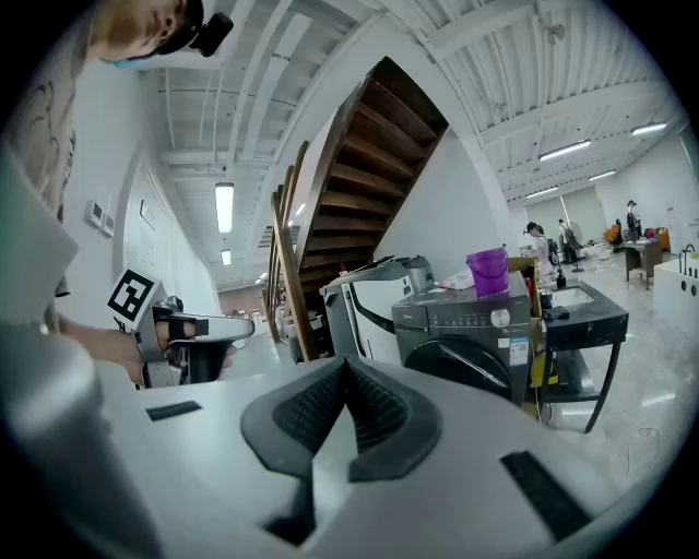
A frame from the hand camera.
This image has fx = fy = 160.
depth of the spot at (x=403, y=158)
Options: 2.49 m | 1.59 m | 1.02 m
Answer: 1.59 m
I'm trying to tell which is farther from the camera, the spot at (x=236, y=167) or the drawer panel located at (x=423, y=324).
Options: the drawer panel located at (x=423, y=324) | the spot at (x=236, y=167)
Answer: the spot at (x=236, y=167)
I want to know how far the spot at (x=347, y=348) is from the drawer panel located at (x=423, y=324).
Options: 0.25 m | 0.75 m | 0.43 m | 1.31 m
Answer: 0.75 m
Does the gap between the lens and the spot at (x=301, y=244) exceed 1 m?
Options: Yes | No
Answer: Yes
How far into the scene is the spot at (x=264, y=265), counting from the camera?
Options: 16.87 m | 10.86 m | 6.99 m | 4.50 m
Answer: 4.50 m
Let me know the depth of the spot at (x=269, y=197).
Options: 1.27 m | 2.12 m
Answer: 2.12 m
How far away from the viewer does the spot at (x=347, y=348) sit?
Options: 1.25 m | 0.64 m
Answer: 1.25 m
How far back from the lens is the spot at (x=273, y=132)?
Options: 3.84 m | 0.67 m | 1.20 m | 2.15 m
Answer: 1.20 m
